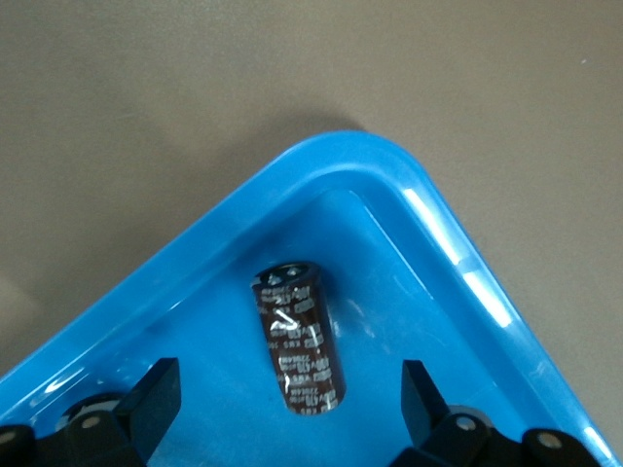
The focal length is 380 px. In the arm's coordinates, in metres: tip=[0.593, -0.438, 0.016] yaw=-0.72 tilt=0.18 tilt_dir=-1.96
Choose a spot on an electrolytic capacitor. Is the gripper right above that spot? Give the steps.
Electrolytic capacitor: pixel (299, 336)
Spot straight below the gripper: (290, 380)
Error right in the picture ≈ 0.004 m
Error up in the picture ≈ 0.025 m
Picture right, in the arm's axes = (cos(yaw), sin(yaw)) = (cos(-0.72), sin(-0.72)) = (0.752, -0.659)
Picture up, in the arm's axes = (-sin(yaw), cos(yaw)) = (0.659, 0.752)
Move = error right · picture right + error up · picture up = 0.004 · (0.752, -0.659) + 0.025 · (0.659, 0.752) = (0.019, 0.016) m
New position = tip + move = (0.593, -0.438) + (0.019, 0.016) = (0.612, -0.422) m
Length of the move = √(0.019² + 0.016²) = 0.025 m
Lined up (within 0.02 m)? 0.025 ≥ 0.02, so no
